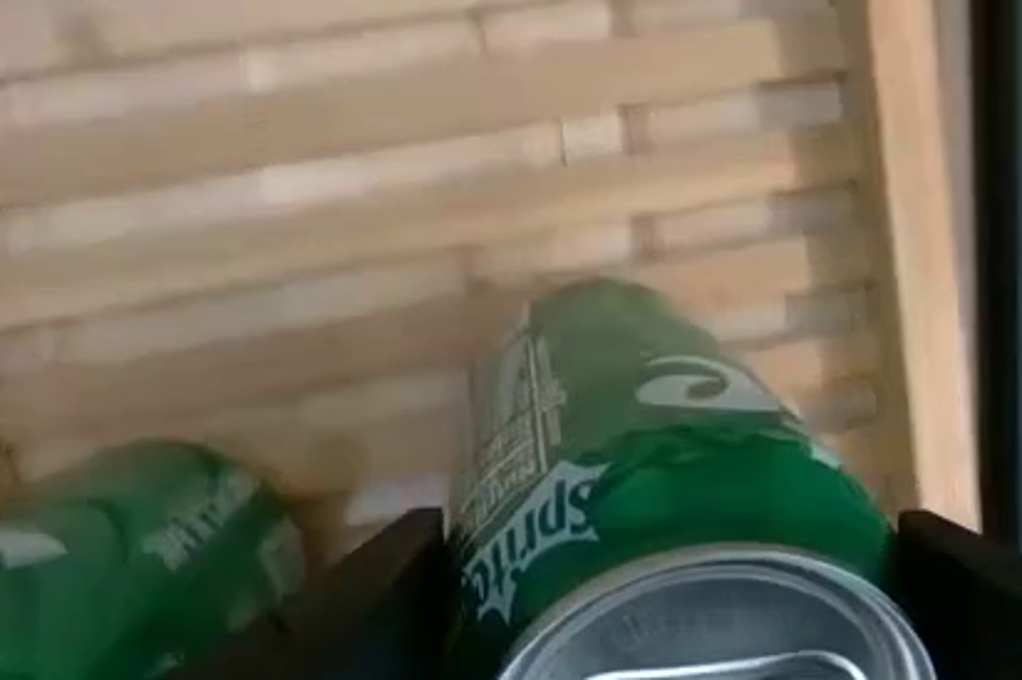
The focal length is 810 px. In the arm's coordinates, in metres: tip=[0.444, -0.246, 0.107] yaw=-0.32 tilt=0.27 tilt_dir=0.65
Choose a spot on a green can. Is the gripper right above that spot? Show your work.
Green can: pixel (661, 554)
Going straight down, the gripper lands at: (693, 541)
Gap right in the picture ≈ -0.011 m
Gap up in the picture ≈ 0.009 m
Picture right, in the arm's axes = (cos(yaw), sin(yaw)) = (cos(-0.32), sin(-0.32)) = (0.949, -0.315)
Picture up, in the arm's axes = (-sin(yaw), cos(yaw)) = (0.315, 0.949)
Move = gap right × picture right + gap up × picture up = -0.011 × (0.949, -0.315) + 0.009 × (0.315, 0.949) = (-0.008, 0.012) m
Goal = tip + move = (0.444, -0.246) + (-0.008, 0.012) = (0.436, -0.234) m
Length of the move = √((-0.008)² + 0.012²) = 0.014 m
Lined up (within 0.02 m)? 0.014 < 0.02, so yes
